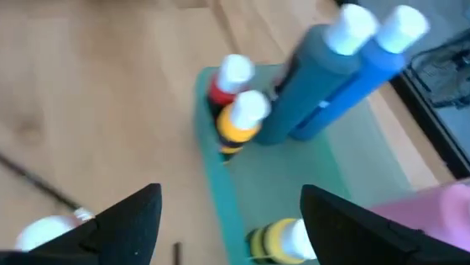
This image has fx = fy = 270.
1. Which of the pink bottle at (438, 211) or the blue bottle at (322, 64) sits with a smaller gap to the image's upper border?
The blue bottle.
2. Suppose the pink bottle at (438, 211) and the blue bottle at (322, 64) swapped spots. In the image, which side of the pink bottle at (438, 211) would the blue bottle at (322, 64) then be on: left or right?
Right.
3. If something struck the blue bottle at (322, 64) on its right as seen in the photo, would the blue bottle at (322, 64) move toward the edge or the middle of the frame?
The middle.
4. On a round trip from its current spot to the pink bottle at (438, 211) and back, does the gripper's outbound leg head left in the camera view?
No.
